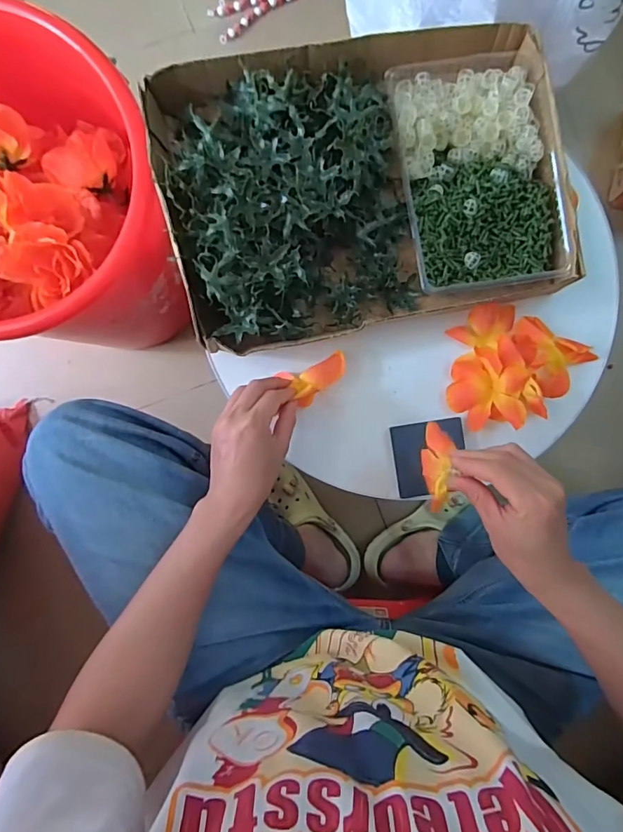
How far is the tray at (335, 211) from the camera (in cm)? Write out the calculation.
Endpoints: (166, 220), (560, 141)
Actual size ≈ 41.8 cm
Size in pixels = sqrt((560 - 166)^2 + (220 - 141)^2) = 402 px
Focal length ≈ 460 px
Depth = focal length * actual size / size in pixels = 460 * 41.8 / 402 = 47.8 cm
